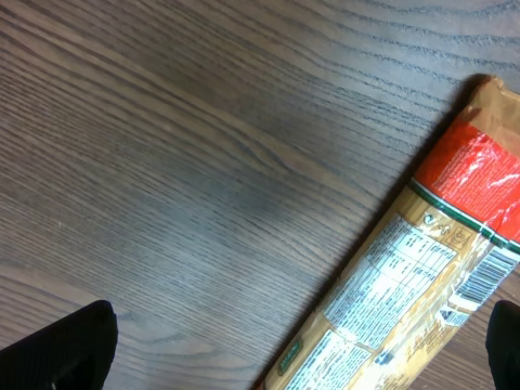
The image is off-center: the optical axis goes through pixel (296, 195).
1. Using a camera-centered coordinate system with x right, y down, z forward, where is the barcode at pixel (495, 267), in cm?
(11.6, 4.1, 20.2)
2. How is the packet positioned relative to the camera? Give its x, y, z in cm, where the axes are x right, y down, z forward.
(11.2, -1.2, 17.8)
